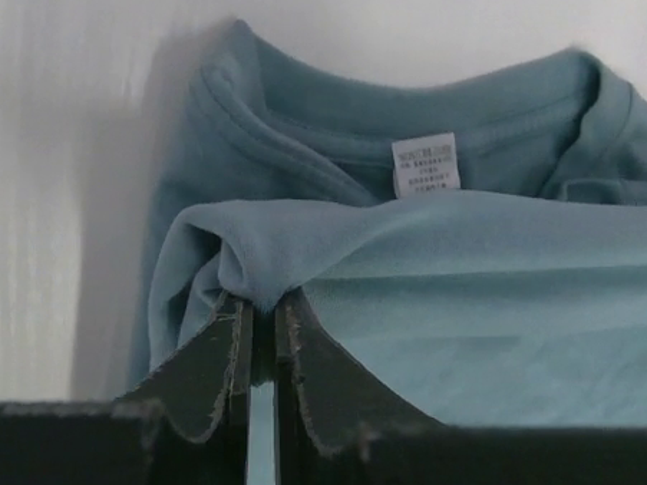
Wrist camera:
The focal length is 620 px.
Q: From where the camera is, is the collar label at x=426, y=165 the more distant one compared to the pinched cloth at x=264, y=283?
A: Yes
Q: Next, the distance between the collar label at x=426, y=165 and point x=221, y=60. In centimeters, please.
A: 8.6 cm
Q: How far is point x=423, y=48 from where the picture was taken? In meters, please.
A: 0.223 m
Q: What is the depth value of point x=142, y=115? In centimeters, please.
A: 18.3 cm
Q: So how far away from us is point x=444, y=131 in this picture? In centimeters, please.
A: 23.5 cm
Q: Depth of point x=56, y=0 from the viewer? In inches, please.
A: 6.3 in
